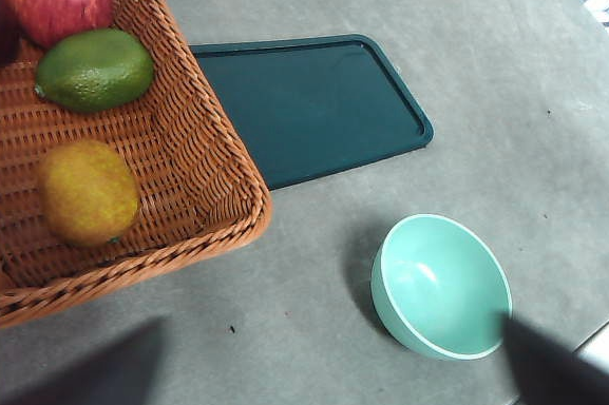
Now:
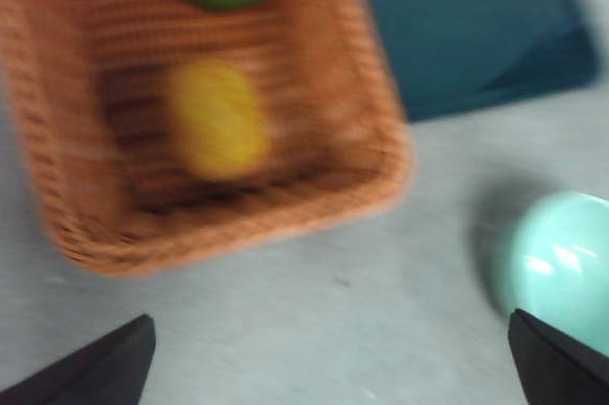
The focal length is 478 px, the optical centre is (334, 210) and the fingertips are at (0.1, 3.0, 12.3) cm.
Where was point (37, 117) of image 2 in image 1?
out of view
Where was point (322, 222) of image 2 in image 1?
[190, 255]
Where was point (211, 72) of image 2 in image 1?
[84, 149]
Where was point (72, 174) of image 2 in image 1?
out of view
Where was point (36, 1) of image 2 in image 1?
out of view
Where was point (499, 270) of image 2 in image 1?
[375, 295]
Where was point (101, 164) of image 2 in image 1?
out of view
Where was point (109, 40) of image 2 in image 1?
out of view
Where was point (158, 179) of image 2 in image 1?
[38, 257]
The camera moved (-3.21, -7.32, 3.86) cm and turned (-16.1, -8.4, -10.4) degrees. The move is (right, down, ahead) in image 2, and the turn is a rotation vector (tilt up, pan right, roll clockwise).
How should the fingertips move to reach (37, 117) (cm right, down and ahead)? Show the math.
Same point in image 1: out of view, so can't triangulate
Estimated depth ≈ 22.9 cm
Right of the camera = (x − centre x) × depth ÷ focal length = (37 − 334) × 22.9 ÷ 478 = -14.2 cm
Down from the camera = (y − centre y) × depth ÷ focal length = (117 − 210) × 22.9 ÷ 478 = -4.5 cm
Offset = (right, down, depth) − fingertips = (-14.2, -4.5, 22.9) − (0.1, 3.0, 12.3) = (-14.3, -7.5, 10.6) cm
Is that point where the fingertips would close? no
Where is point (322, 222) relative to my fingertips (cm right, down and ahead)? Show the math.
Same point in image 1: (190, 255)
Lens distortion: small
With the camera's turn undone = (190, 255) rotated by (16.1, 8.4, 10.4) degrees = (268, 100)
Disparity in y = 100 − 222 = -122 px
Pixels from centre = 100 − 210 = -110 px
Depth = (focal length × move down − pixels from centre × move ahead) ÷ disparity = (478 × (-7.32) − (-110) × 3.86) ÷ (-122) = (-3498.96 − (-424.6)) ÷ (-122) = -3074.36 ÷ (-122) = 25.2 cm
Right of the camera = (x − centre x) × depth ÷ focal length = (322 − 334) × 25.2 ÷ 478 = -0.6 cm
Down from the camera = (y − centre y) × depth ÷ focal length = (222 − 210) × 25.2 ÷ 478 = 0.6 cm
Offset = (right, down, depth) − fingertips = (-0.6, 0.6, 25.2) − (0.1, 3.0, 12.3) = (-0.7, -2.4, 12.9) cm
Is that point where the fingertips would close? no
